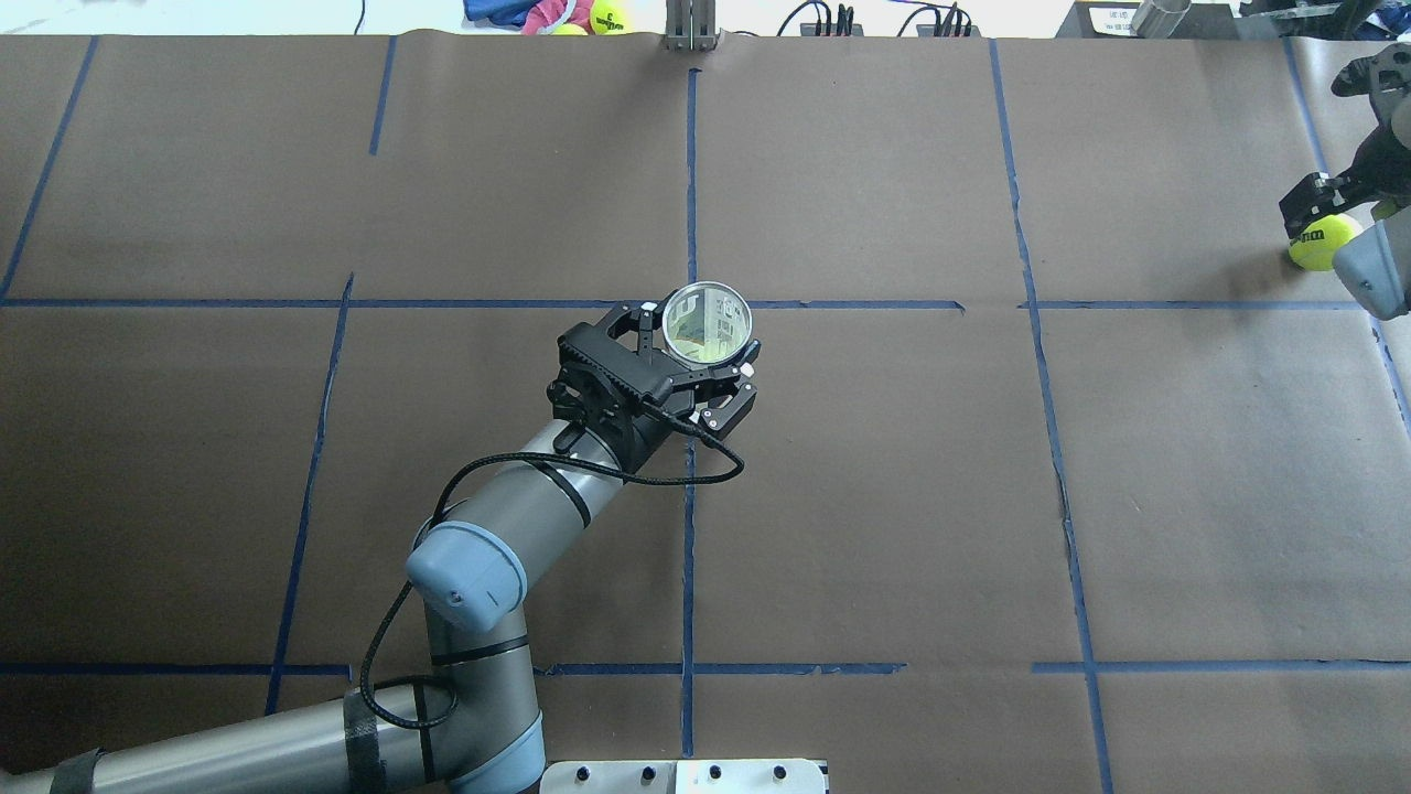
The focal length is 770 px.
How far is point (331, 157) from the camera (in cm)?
96.8
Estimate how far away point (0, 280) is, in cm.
89.4
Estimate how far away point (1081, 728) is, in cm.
73.9
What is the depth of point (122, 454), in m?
0.824
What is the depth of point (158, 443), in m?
0.828
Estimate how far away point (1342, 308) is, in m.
0.901
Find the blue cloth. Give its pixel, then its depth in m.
(503, 14), 1.170 m
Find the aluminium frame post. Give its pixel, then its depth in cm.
(690, 24), 99.2 cm
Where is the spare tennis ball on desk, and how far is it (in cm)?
(607, 19), 112.1 cm
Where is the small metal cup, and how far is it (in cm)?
(1153, 19), 107.7 cm
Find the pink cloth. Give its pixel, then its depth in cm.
(542, 17), 116.1 cm
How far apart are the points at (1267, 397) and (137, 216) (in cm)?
133.2
